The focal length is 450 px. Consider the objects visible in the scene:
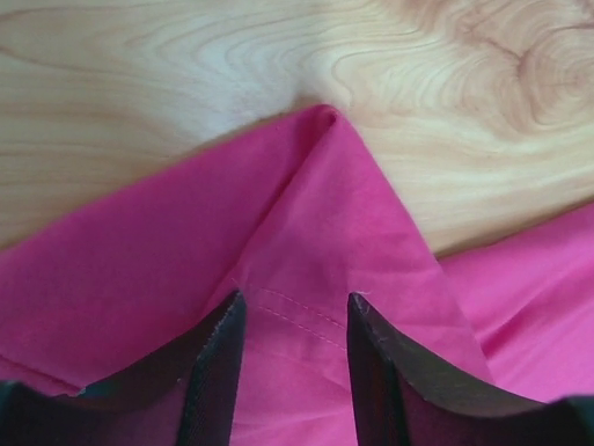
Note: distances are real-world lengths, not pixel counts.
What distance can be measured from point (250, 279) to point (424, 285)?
0.077m

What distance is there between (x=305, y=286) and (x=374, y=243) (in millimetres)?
30

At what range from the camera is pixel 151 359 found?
0.090 m

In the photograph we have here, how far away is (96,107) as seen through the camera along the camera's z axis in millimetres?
110

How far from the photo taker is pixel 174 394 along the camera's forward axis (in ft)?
0.229

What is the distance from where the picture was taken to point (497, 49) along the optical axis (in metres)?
0.161

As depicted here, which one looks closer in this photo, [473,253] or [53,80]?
[53,80]

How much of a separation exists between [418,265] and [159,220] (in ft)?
0.333

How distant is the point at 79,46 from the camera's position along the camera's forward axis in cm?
10.4

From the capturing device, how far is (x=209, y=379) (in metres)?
0.093

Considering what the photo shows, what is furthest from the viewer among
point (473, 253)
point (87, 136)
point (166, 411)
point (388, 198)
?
point (473, 253)

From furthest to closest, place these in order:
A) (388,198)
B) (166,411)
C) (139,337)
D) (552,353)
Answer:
(552,353) > (388,198) > (139,337) > (166,411)

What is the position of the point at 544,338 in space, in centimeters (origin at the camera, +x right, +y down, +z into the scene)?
(14.7, 6.9, 26.2)

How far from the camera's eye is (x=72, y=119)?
0.109 m

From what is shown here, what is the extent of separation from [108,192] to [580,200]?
221 mm

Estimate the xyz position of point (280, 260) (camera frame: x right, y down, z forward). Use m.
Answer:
(-0.005, 0.012, 0.147)

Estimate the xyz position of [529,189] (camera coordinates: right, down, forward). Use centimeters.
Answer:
(10.5, -1.5, 20.3)

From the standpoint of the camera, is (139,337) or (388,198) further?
(388,198)

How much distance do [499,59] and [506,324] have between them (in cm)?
13.3

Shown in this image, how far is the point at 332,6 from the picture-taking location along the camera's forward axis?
0.417ft

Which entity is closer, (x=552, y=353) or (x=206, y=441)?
(x=206, y=441)

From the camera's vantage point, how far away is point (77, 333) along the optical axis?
0.411 ft

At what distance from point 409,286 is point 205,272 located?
0.084m
